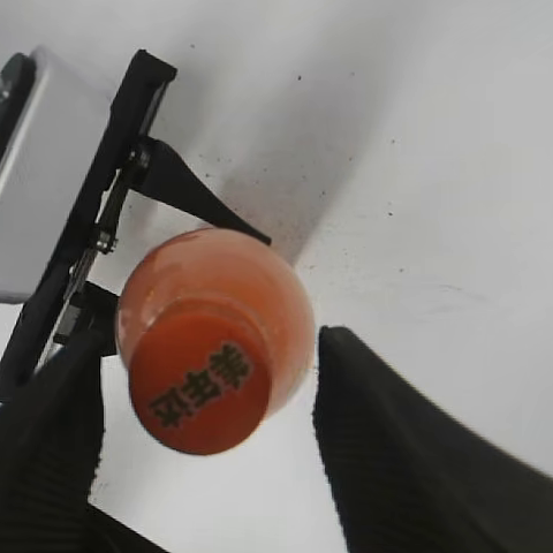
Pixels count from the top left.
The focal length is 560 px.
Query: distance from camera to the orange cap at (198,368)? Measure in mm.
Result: Looks like 112 mm.
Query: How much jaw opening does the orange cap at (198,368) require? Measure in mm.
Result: Something like 29 mm.
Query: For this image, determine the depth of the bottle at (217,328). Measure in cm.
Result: Estimated at 11.4 cm.
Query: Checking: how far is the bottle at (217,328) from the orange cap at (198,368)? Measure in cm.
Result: Best guess: 0.9 cm.
